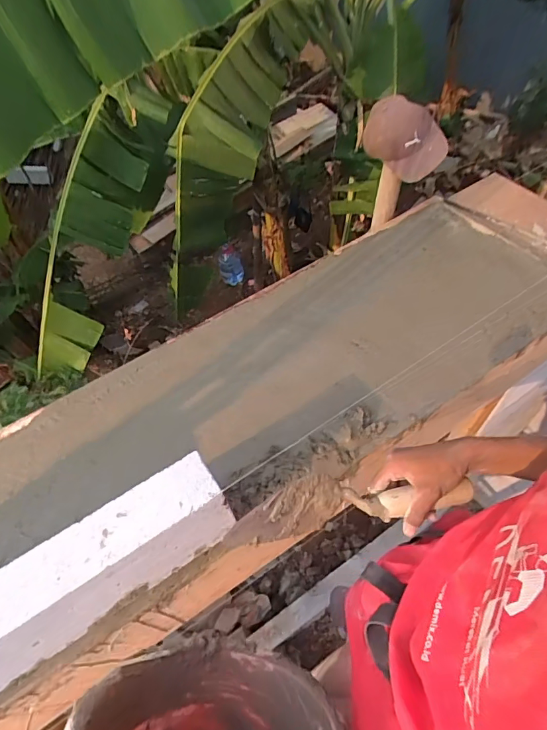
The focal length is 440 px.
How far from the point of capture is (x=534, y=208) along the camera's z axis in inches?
63.55

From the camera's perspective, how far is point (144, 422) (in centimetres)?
108.5

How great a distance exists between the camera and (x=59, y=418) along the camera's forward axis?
1130mm

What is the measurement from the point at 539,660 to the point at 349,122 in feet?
9.414

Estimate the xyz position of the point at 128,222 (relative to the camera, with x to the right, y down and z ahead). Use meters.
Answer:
(-0.627, -0.618, 1.909)

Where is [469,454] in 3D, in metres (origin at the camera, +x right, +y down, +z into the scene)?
(0.236, 0.107, 0.531)

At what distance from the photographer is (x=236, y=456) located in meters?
1.030

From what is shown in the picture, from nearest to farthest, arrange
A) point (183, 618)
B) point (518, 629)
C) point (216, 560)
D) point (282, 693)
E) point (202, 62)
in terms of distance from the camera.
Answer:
1. point (518, 629)
2. point (282, 693)
3. point (216, 560)
4. point (183, 618)
5. point (202, 62)

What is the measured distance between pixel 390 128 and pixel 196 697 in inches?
55.01

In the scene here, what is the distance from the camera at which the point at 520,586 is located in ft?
0.869

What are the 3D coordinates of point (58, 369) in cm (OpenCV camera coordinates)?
(-95.8, 2.2, 196.6)

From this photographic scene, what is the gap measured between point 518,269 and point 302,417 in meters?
0.902

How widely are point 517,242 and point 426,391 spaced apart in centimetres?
82.5

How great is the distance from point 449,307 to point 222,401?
751mm

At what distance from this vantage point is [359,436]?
1.005m

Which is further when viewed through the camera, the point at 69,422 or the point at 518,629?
the point at 69,422

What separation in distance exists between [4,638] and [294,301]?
970 millimetres

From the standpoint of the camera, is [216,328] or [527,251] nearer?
[216,328]

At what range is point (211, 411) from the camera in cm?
110.1

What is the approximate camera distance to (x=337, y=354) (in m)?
1.167

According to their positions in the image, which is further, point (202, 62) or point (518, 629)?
point (202, 62)

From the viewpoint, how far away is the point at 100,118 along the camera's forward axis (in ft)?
5.570

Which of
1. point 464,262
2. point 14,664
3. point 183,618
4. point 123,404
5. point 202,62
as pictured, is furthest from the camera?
point 202,62
